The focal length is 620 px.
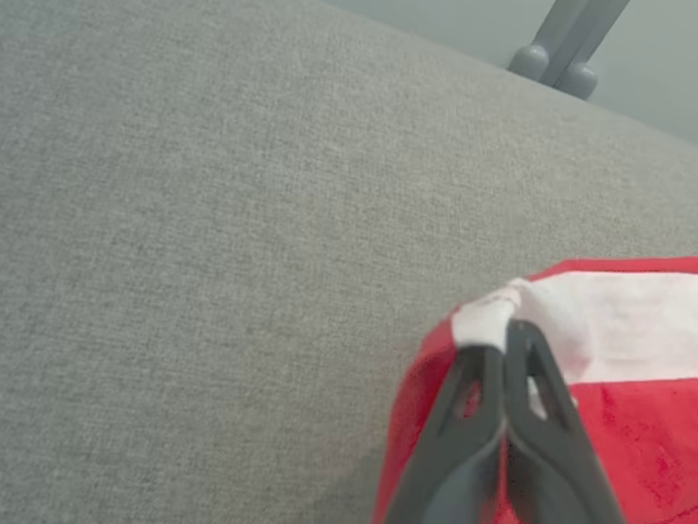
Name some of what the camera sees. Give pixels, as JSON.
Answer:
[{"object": "white hem", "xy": [496, 333]}]

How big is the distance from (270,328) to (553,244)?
142 mm

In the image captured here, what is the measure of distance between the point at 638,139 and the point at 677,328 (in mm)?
254

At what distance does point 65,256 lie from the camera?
21.6 centimetres

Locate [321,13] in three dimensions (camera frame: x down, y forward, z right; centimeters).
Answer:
(-13.7, 36.1, -1.4)

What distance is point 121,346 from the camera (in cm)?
20.2

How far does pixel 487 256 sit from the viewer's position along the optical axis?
266mm

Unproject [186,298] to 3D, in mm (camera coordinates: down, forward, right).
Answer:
(12, 217, -52)

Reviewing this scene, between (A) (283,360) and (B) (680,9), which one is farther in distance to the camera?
(B) (680,9)

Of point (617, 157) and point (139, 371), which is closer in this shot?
point (139, 371)

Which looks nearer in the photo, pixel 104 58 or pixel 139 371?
pixel 139 371

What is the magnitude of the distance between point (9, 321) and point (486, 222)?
182 millimetres

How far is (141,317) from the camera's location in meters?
0.209

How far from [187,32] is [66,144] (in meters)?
0.090

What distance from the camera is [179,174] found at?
0.812 ft

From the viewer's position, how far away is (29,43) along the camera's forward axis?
27.0cm

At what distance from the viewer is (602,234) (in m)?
0.299

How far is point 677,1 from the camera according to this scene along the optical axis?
0.615m
